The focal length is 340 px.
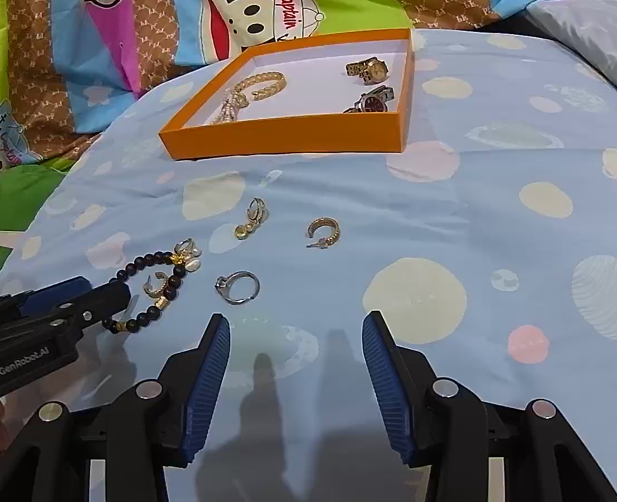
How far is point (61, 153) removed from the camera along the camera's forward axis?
547 mm

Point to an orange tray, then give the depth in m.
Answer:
(283, 136), 0.242 m

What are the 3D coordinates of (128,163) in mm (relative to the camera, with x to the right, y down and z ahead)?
(-192, -92, 326)

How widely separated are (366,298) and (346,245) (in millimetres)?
35

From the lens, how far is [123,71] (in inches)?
22.71

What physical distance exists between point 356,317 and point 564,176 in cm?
16.2

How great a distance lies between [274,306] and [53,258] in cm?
23.7

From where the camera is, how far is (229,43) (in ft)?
1.643

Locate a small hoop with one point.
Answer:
(323, 232)

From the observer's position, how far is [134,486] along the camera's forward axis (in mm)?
46

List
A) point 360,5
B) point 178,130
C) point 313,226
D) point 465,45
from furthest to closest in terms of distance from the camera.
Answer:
point 360,5, point 465,45, point 178,130, point 313,226

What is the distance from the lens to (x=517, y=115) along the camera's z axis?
221 mm

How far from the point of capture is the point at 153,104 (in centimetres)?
42.9

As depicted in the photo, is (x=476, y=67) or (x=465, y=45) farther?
(x=465, y=45)

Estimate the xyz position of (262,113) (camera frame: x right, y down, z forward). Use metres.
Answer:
(-0.043, -0.131, 0.311)

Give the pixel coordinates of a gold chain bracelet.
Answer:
[257, 85]

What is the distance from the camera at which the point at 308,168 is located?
23.2cm

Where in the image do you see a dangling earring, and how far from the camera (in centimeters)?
[251,219], 21.6 centimeters

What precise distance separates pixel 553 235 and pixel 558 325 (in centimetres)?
5.4

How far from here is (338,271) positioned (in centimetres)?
17.6

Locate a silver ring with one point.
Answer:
(238,288)

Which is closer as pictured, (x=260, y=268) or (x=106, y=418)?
(x=106, y=418)
